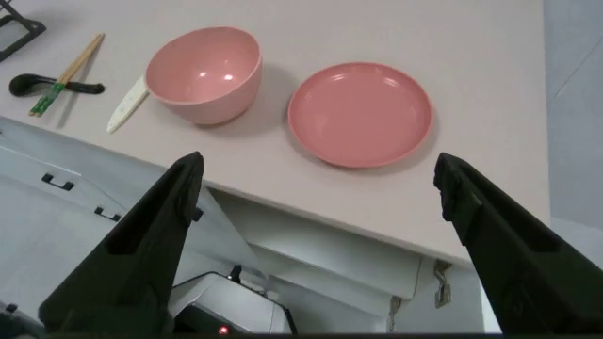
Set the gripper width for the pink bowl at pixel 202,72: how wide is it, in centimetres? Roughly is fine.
I'd say 15 centimetres.
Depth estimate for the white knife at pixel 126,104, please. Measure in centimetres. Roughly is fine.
Roughly 44 centimetres.
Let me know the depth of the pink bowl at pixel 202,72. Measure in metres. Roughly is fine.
It's 0.43 metres away.
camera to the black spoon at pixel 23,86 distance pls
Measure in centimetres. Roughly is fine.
The camera is 48 centimetres from the black spoon at pixel 23,86.
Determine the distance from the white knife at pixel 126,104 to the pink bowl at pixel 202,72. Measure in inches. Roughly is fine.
I'd say 5 inches.
